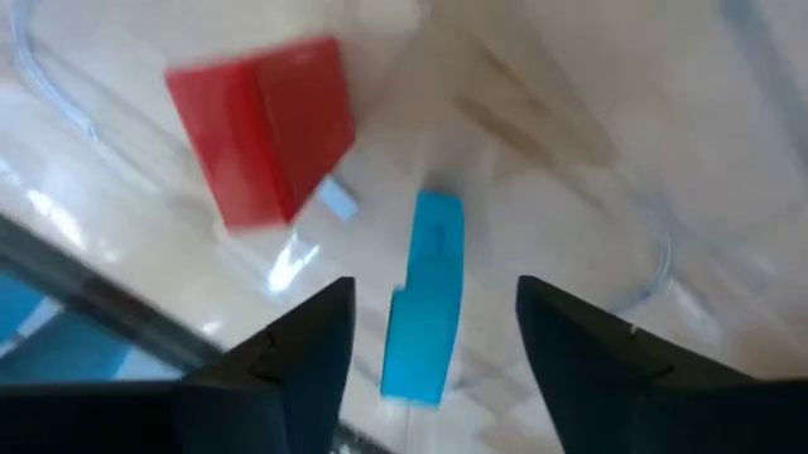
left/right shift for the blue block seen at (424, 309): 5mm left.
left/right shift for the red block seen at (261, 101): 37mm left.
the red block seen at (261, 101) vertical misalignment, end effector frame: 50mm up.
